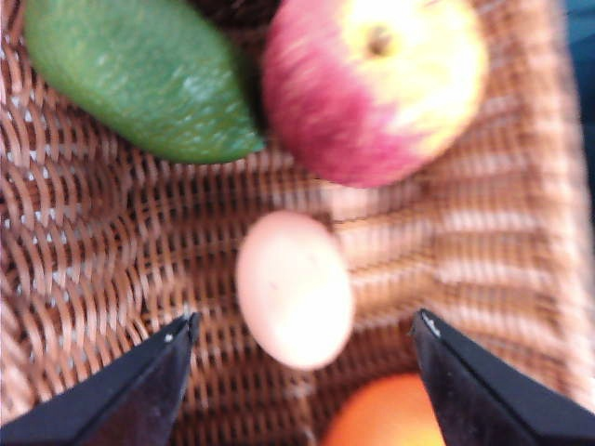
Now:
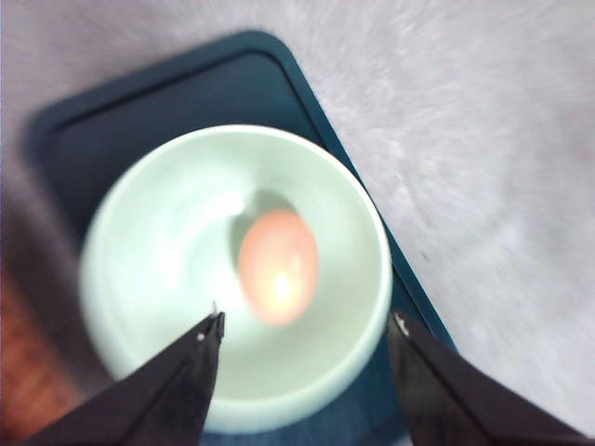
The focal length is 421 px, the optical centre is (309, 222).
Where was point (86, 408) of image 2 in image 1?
on the gripper
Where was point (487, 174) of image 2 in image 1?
out of view
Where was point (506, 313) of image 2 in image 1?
out of view
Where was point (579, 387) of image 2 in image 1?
out of view
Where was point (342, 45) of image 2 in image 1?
out of view
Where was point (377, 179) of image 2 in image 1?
out of view
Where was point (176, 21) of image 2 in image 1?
out of view
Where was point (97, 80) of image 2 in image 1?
out of view
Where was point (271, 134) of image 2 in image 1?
out of view
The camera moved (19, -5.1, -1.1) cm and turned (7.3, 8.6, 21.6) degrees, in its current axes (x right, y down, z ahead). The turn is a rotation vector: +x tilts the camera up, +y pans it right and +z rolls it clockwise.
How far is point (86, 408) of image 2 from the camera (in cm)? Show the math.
Match in image 1: it moves with the camera, so can't triangulate
Depth ≈ 7.8 cm
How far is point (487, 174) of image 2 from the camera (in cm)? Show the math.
Match in image 1: out of view, so can't triangulate
Depth ≈ 30.6 cm
